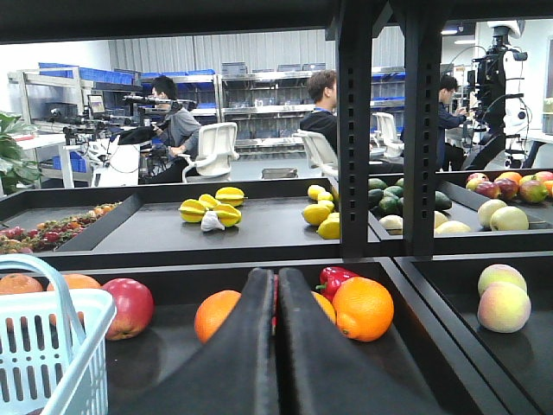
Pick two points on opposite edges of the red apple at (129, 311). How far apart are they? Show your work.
Real size ≈ 9.4 cm
Endpoints: (127, 278), (131, 337)
Apparent size = √((131 − 127)² + (337 − 278)²) = 59 px
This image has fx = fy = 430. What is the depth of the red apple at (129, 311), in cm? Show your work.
Distance = focal length × real size ÷ apparent size = 430 × 9.4 ÷ 59 = 68.5 cm
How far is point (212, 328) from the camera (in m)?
0.624
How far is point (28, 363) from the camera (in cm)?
53.2
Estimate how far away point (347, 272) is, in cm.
78.2
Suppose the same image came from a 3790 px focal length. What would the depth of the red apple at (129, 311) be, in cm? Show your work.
Distance = focal length × real size ÷ apparent size = 3790 × 9.4 ÷ 59 = 603.8 cm
